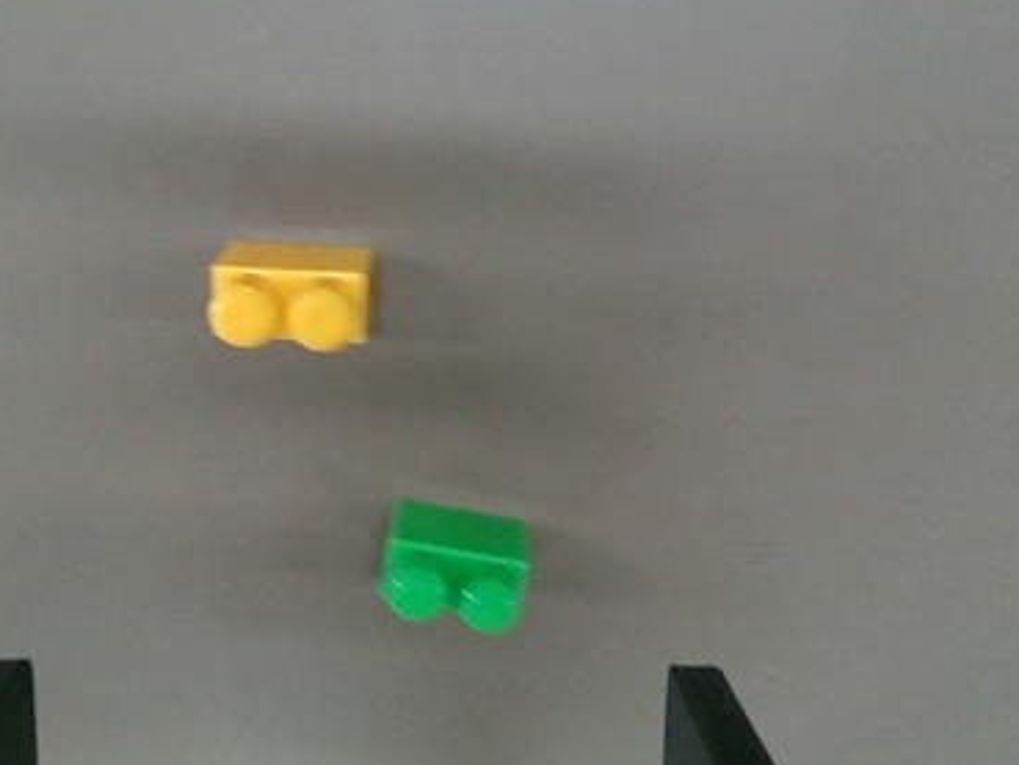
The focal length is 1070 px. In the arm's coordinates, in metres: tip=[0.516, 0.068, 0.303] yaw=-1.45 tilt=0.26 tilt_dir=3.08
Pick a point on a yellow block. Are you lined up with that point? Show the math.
Yellow block: at (277, 288)
Where the gripper would land: (432, 180)
Error right in the picture ~ -0.064 m
Error up in the picture ~ -0.037 m
Picture right, in the arm's axes = (cos(yaw), sin(yaw)) = (cos(-1.45), sin(-1.45)) = (0.121, -0.993)
Picture up, in the arm's axes = (-sin(yaw), cos(yaw)) = (0.993, 0.121)
Move = error right * picture right + error up * picture up = -0.064 * (0.121, -0.993) + (-0.037) * (0.993, 0.121) = (-0.044, 0.059) m
New position = tip + move = (0.516, 0.068) + (-0.044, 0.059) = (0.472, 0.127) m
Length of the move = sqrt((-0.044)**2 + 0.059**2) = 0.074 m
Lined up (within 0.02 m)? 0.074 >= 0.02, so no
